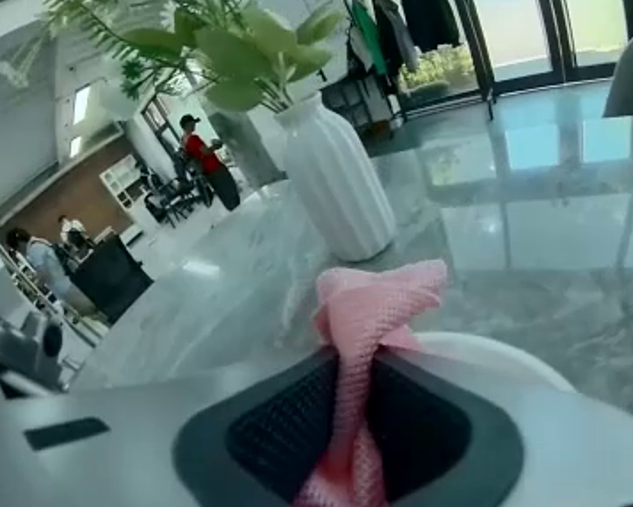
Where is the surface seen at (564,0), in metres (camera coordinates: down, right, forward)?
(-2.139, 2.100, 1.073)

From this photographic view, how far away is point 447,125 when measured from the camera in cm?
210.8

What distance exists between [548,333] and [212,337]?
0.243 m

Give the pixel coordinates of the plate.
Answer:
[496,365]

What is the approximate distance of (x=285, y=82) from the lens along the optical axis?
146 millimetres

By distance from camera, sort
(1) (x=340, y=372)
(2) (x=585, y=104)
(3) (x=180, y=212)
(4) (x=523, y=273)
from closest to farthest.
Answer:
(1) (x=340, y=372), (4) (x=523, y=273), (2) (x=585, y=104), (3) (x=180, y=212)

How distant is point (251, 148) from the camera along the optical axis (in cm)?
325.9

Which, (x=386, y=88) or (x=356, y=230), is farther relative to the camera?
(x=386, y=88)

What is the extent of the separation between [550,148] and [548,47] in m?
2.876

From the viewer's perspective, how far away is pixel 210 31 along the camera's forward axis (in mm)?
119

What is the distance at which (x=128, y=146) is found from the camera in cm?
429.0

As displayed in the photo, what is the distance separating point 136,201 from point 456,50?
546.4cm

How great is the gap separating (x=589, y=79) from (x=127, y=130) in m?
6.743

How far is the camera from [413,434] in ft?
0.256

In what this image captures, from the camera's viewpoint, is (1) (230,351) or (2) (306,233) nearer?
(1) (230,351)

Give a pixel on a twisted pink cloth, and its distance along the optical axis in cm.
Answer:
(360, 372), 10.1 cm

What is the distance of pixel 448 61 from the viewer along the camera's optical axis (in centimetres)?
206.8

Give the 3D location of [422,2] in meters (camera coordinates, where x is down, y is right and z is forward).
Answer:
(-2.015, 0.805, 1.485)

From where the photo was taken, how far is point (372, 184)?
0.587 ft
